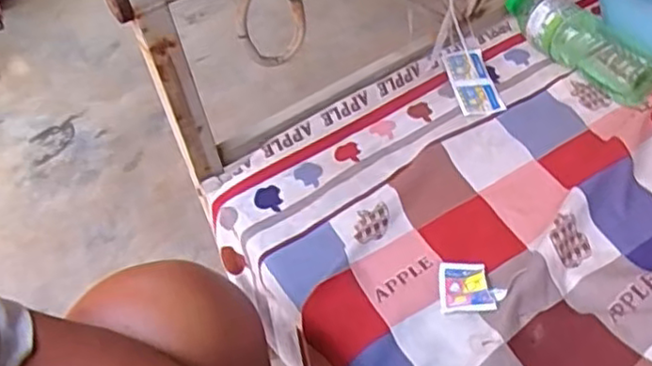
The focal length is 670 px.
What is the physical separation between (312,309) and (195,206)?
1.985 ft

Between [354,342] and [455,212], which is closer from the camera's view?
[354,342]

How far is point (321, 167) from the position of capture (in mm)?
688

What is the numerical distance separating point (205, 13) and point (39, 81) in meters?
0.375

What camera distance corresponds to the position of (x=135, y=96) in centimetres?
134.6

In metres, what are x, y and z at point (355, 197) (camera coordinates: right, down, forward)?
(0.029, 0.014, 0.654)

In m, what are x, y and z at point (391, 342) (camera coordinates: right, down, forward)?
(0.052, 0.125, 0.528)

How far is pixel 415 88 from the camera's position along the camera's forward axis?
0.746m

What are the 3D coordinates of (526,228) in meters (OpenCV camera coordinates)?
(0.181, 0.041, 0.600)

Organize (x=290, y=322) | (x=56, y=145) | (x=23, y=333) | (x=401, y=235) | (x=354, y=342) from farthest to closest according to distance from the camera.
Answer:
(x=56, y=145) → (x=290, y=322) → (x=401, y=235) → (x=354, y=342) → (x=23, y=333)

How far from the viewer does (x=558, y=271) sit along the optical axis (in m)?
0.553

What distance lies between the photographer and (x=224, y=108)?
1.383m

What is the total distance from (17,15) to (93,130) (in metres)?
0.371

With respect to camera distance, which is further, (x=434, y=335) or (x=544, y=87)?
(x=544, y=87)

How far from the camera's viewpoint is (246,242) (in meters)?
0.633

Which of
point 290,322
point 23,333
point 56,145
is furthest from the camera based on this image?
point 56,145

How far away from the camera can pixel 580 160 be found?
634 millimetres

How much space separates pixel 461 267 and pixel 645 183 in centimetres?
20.0

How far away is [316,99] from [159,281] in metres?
0.360

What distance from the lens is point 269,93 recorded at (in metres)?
1.390

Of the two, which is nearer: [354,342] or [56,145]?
[354,342]

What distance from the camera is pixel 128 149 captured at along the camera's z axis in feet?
4.046

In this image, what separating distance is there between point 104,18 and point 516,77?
0.922 m
